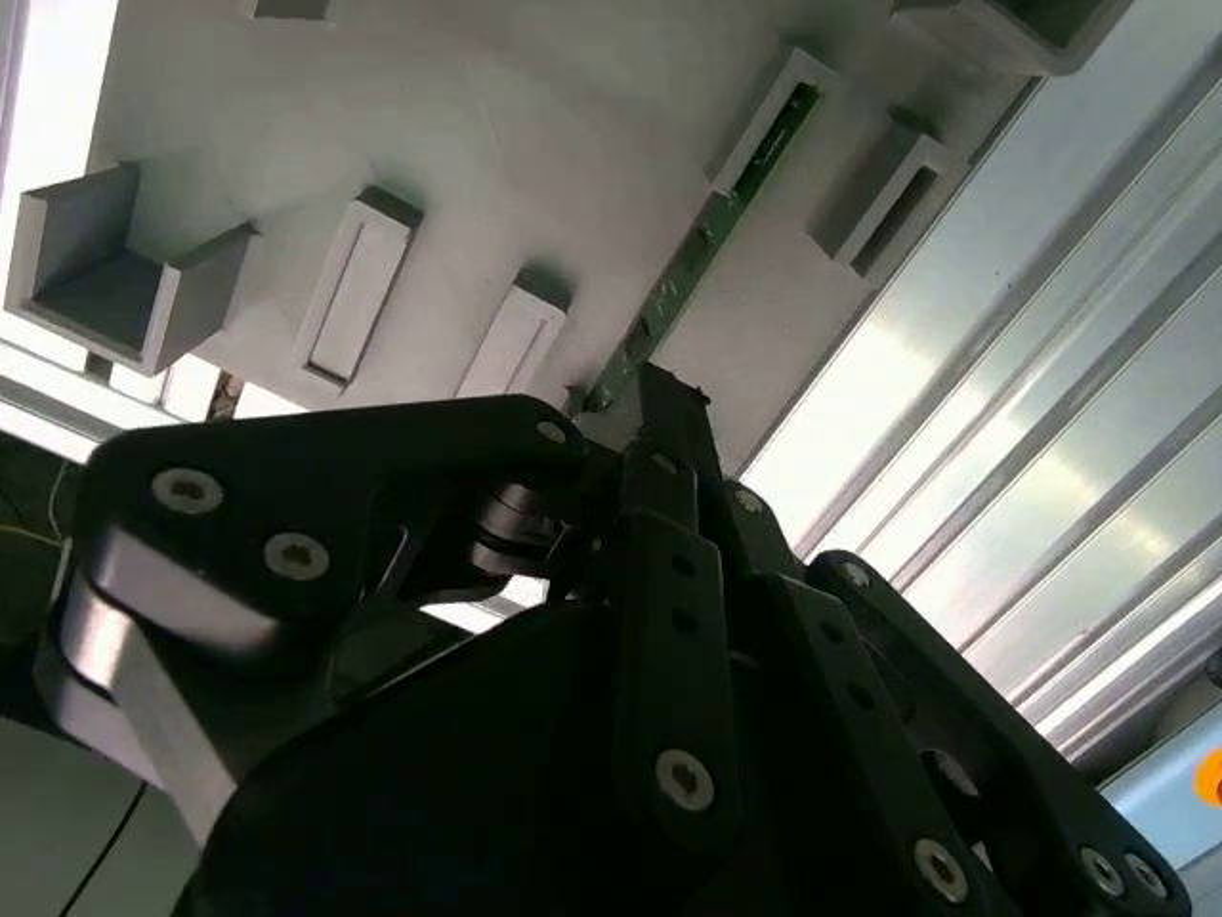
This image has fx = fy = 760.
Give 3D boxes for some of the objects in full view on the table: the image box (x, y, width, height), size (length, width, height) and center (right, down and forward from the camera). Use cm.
- gray slotted block: [710, 46, 128, 149]; [3.5, 1.2, 2.7]; [3.5, -8.4, 18.5] cm
- gray slotted block: [811, 120, 140, 167]; [3.4, 1.8, 2.8]; [6.9, -6.7, 19.5] cm
- gray slotted block: [6, 164, 248, 210]; [4.3, 3.6, 3.6]; [-12.5, -5.0, 19.7] cm

